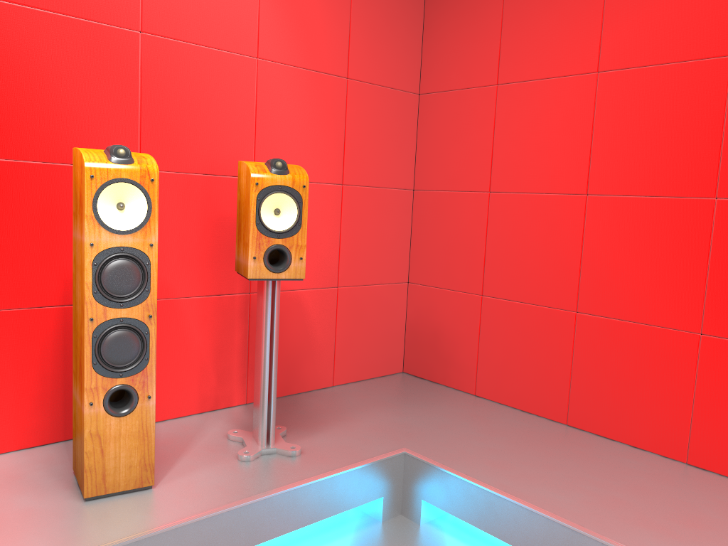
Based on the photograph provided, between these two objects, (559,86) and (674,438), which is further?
(559,86)

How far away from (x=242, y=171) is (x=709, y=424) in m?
1.94

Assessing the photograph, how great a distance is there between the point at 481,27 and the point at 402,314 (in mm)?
1501

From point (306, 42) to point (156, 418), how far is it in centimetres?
173

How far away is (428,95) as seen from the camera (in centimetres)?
327

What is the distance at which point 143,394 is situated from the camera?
6.28ft

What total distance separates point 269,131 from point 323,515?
158 centimetres

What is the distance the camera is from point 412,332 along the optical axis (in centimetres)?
342

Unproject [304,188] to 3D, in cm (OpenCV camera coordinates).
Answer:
(-21, -29, 218)

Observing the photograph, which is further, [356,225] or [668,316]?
[356,225]

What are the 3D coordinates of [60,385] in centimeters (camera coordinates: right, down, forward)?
(-109, 41, 227)

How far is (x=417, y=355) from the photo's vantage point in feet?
11.1

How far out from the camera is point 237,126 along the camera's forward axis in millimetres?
2623

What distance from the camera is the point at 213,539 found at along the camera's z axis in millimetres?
1844

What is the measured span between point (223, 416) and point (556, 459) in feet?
4.40

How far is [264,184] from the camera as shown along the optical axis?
6.97ft

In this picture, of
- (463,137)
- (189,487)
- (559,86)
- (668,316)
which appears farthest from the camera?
(463,137)

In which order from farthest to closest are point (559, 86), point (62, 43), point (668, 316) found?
point (559, 86), point (668, 316), point (62, 43)

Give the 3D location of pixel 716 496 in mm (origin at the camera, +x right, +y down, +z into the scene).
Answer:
(1184, 751, 2119)

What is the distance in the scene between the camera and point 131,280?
185 cm

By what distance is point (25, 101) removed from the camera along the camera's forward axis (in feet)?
6.85

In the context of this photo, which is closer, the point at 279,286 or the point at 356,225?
the point at 279,286

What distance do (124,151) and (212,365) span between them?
1.13 meters
